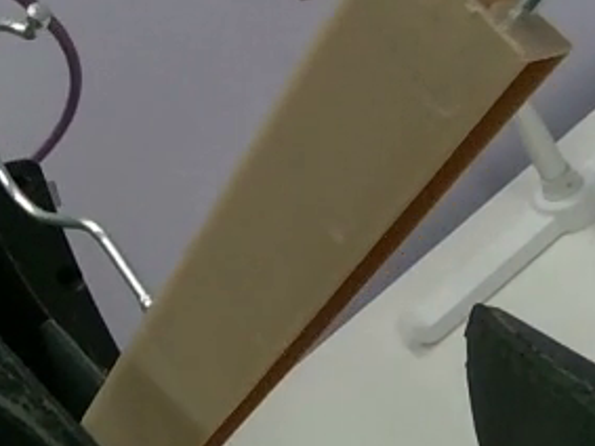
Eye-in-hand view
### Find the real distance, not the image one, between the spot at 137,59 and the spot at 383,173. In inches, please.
About 24.6 inches.

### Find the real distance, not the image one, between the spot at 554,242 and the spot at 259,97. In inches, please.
About 11.3 inches.

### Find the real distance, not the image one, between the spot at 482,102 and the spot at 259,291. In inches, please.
About 2.1 inches.

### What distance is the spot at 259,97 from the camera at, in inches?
About 29.7 inches.

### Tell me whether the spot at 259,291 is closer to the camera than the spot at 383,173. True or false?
False.

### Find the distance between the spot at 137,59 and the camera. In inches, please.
About 27.9 inches.

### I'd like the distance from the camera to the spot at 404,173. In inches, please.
About 4.5 inches.

